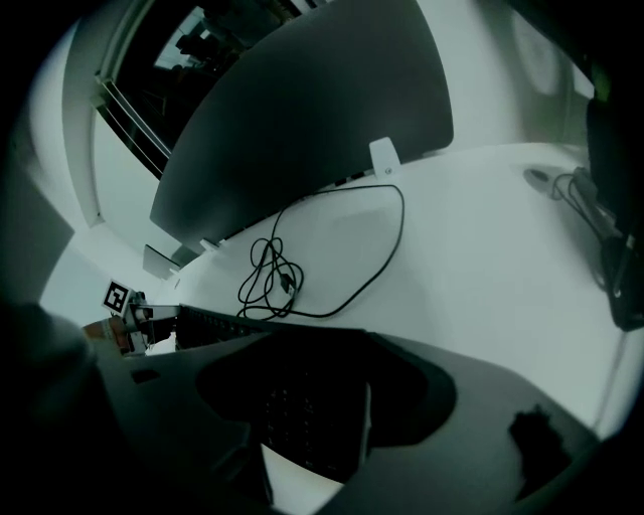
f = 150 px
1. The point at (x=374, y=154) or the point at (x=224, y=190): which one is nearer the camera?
The point at (x=374, y=154).
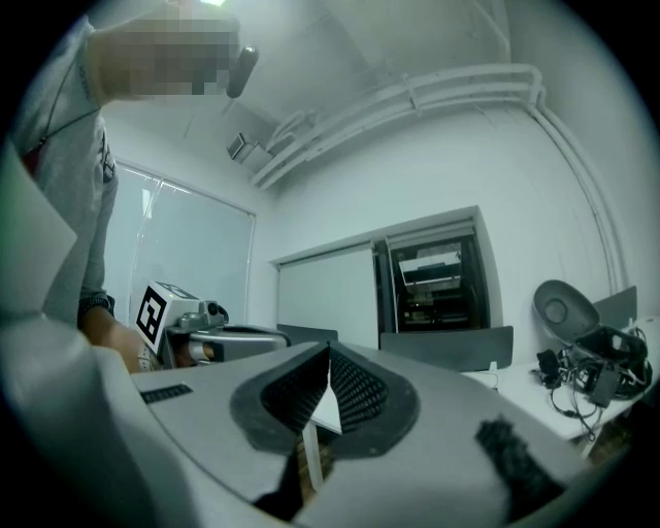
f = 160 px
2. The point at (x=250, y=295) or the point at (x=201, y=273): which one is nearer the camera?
The point at (x=201, y=273).
